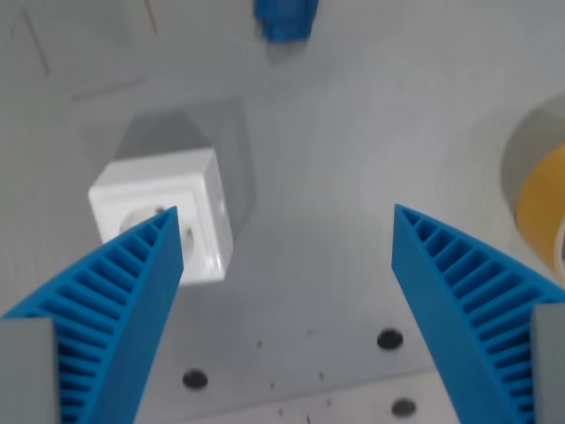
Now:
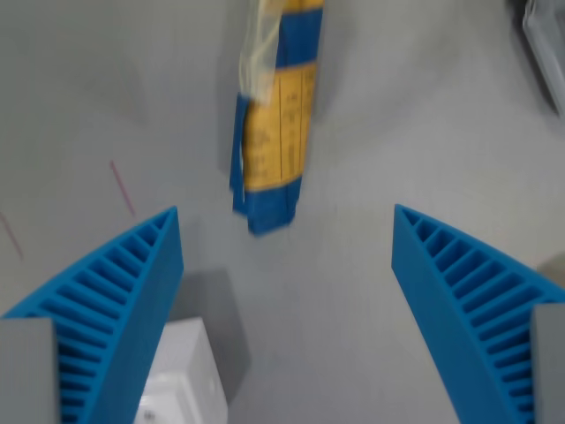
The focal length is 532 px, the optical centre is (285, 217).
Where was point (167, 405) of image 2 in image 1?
[184, 203]
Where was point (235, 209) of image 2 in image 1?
[256, 14]
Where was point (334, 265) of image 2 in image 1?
[341, 99]
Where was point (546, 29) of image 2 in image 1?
out of view
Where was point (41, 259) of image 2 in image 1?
[67, 74]
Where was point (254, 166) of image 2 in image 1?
out of view
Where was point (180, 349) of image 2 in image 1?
[196, 163]
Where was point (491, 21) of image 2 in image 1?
out of view
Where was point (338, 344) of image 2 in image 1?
[340, 181]
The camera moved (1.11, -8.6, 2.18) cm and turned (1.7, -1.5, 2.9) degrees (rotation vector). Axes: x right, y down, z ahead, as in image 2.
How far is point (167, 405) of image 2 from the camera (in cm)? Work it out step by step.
Same point in image 1: (184, 203)
Lens distortion: small
Without the rotation = (184, 203) rotated by (-1.7, 1.5, -2.9) degrees = (198, 224)
Parallax in y = 224 - 405 = -181 px
Pixels from centre = 224 - 217 = 7 px
Depth = (focal length · move down - pixels from centre · move ahead) / parallax = (532 · (-8.6) - 7 · 2.18) / (-181) = (-4575.2 - 15.26) / (-181) = -4590.46 / (-181) = 25.4 cm
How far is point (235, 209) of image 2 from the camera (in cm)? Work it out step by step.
Same point in image 1: (256, 14)
Lens distortion: small
Without the rotation = (256, 14) rotated by (-1.7, 1.5, -2.9) degrees = (260, 33)
Parallax in y = 33 - 209 = -176 px
Pixels from centre = 33 - 217 = -184 px
Depth = (focal length · move down - pixels from centre · move ahead) / parallax = (532 · (-8.6) - (-184) · 2.18) / (-176) = (-4575.2 - (-401.12)) / (-176) = -4174.08 / (-176) = 23.7 cm
